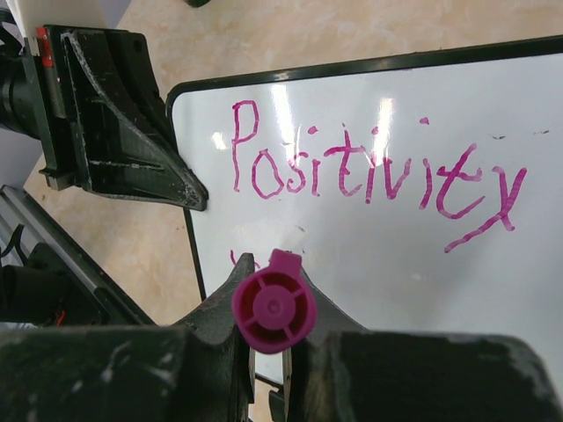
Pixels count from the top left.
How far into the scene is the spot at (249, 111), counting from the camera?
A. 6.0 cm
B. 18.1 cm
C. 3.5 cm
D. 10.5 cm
B. 18.1 cm
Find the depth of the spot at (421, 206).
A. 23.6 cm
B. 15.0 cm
B. 15.0 cm
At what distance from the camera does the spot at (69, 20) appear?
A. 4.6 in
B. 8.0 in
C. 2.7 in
B. 8.0 in
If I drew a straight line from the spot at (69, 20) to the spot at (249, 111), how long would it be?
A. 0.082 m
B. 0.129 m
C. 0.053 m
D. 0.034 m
B. 0.129 m
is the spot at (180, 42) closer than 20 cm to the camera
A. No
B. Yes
A. No
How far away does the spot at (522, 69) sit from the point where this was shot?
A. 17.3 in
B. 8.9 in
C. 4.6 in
C. 4.6 in
